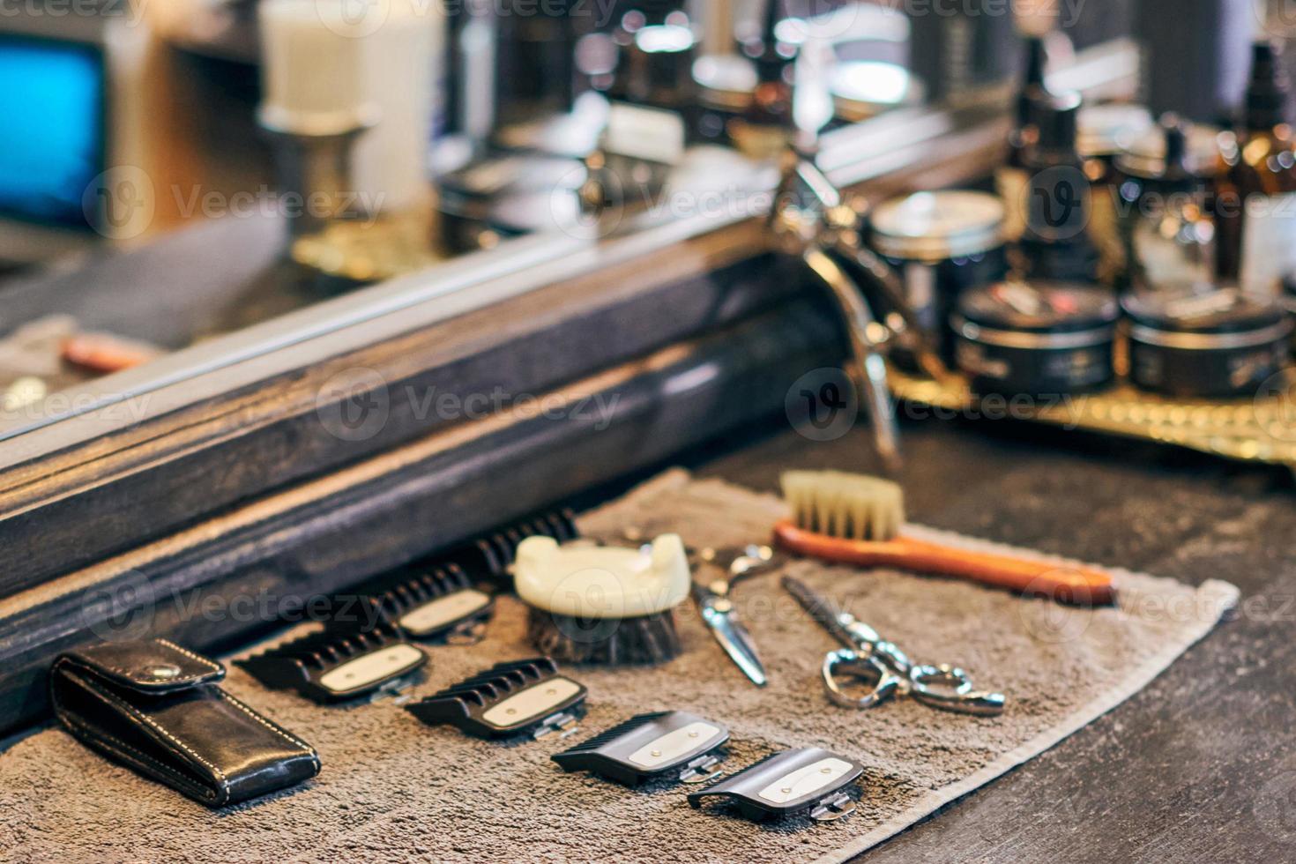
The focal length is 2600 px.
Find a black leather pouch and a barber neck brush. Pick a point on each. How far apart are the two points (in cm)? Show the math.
Black leather pouch: at (174, 722), depth ≈ 101.5 cm
Barber neck brush: at (885, 541), depth ≈ 120.3 cm
Gap in the image plane ≈ 30.1 cm
Depth gap = 120.3 - 101.5 = 18.8 cm
Straight-line distance = √(gap in the image plane² + depth gap²) = √(30.1² + 18.8²) = 35.5 cm
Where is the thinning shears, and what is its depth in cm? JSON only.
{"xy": [884, 665], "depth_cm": 109.9}
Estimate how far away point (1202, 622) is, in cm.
113.9
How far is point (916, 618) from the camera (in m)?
1.144
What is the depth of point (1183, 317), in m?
1.333
